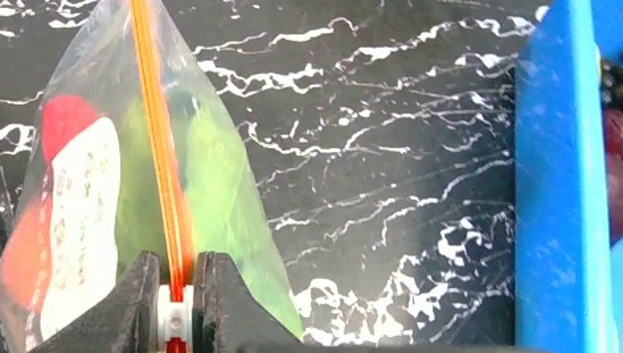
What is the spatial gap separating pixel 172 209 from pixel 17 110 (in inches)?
14.10

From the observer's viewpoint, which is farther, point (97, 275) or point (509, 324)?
point (509, 324)

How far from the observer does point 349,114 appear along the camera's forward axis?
20.13 inches

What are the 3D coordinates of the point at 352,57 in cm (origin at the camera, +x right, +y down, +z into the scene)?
(3.5, -10.7, 53.7)

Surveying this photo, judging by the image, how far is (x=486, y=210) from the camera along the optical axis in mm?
503

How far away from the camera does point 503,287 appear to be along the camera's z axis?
1.567 ft

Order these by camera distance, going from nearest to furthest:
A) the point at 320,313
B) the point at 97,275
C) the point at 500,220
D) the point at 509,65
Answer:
1. the point at 97,275
2. the point at 320,313
3. the point at 500,220
4. the point at 509,65

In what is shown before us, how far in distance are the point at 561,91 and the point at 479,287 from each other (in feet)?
0.51

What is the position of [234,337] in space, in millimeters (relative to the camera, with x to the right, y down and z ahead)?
(-12, 24, 85)

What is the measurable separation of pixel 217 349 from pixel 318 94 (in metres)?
0.44

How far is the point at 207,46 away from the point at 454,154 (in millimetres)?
234

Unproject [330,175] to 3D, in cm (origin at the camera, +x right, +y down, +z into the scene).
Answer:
(1.3, -0.1, 48.2)

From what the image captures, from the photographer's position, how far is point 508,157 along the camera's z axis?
532mm

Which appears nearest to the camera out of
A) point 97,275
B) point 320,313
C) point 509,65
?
point 97,275

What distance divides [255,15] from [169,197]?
41.3cm

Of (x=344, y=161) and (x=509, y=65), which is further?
(x=509, y=65)

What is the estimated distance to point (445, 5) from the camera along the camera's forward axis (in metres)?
0.59

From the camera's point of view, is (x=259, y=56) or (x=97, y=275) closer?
(x=97, y=275)

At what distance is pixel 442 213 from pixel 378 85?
127 mm

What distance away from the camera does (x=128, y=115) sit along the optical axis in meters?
0.17

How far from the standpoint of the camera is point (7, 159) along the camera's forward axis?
1.370 feet

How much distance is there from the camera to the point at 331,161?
487 millimetres

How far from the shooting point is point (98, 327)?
3.39 inches
